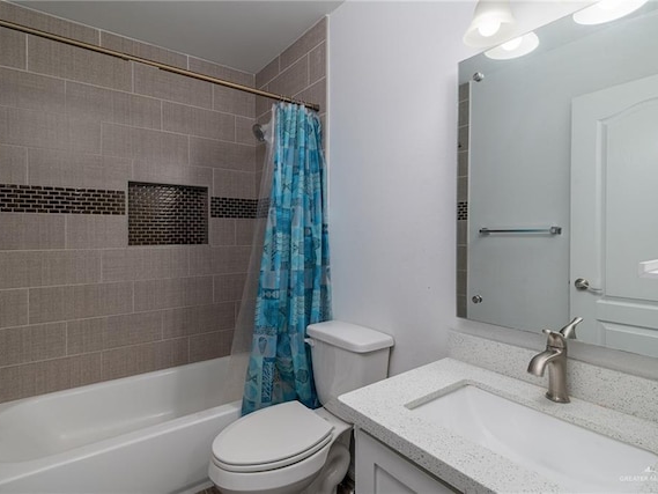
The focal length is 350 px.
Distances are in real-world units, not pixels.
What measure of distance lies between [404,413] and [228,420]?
44.2 inches

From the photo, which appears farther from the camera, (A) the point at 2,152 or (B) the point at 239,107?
(B) the point at 239,107

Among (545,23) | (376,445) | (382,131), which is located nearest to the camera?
(376,445)

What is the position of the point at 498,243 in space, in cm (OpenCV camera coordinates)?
(57, -1, 121)

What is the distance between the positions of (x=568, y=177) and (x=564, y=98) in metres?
0.23

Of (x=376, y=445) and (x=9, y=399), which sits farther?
(x=9, y=399)

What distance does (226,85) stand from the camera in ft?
5.57

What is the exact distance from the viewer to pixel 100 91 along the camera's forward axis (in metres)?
2.00

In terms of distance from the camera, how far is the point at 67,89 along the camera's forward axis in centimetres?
190

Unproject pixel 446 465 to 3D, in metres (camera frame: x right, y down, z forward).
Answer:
(0.23, 0.43, 0.70)

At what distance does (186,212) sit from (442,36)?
180cm

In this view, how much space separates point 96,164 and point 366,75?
5.24ft

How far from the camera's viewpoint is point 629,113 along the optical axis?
92 centimetres

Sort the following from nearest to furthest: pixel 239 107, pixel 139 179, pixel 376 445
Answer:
pixel 376 445
pixel 139 179
pixel 239 107

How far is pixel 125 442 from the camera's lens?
1.42 m

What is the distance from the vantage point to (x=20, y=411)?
5.69 ft

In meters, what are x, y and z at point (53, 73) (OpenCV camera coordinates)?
(-1.51, -0.95, 1.87)

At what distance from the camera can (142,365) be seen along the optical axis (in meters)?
2.17

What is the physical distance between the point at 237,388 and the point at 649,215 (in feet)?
5.72

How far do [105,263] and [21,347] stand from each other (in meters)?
0.59

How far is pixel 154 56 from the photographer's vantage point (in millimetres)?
2206

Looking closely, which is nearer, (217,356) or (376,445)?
(376,445)

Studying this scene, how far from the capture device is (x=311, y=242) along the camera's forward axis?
1862 millimetres
